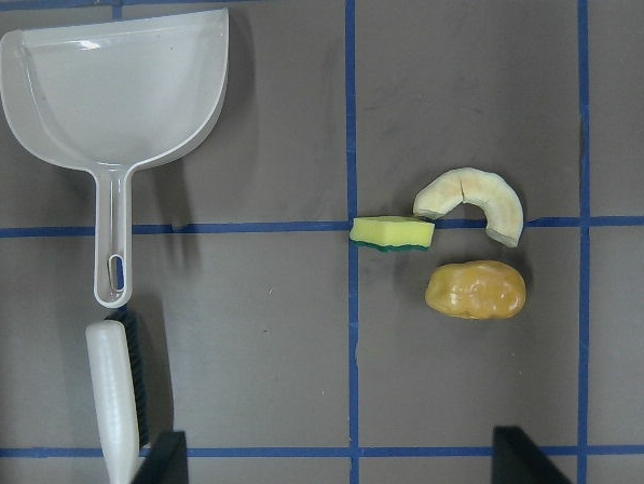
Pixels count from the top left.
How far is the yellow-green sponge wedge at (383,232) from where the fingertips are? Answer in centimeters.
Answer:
approximately 33.0 cm
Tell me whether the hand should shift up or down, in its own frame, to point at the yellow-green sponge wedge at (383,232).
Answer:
up
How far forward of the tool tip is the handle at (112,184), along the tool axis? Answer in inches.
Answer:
approximately 12.0 in
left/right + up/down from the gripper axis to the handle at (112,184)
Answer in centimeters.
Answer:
left by 18.6 cm, up by 9.6 cm
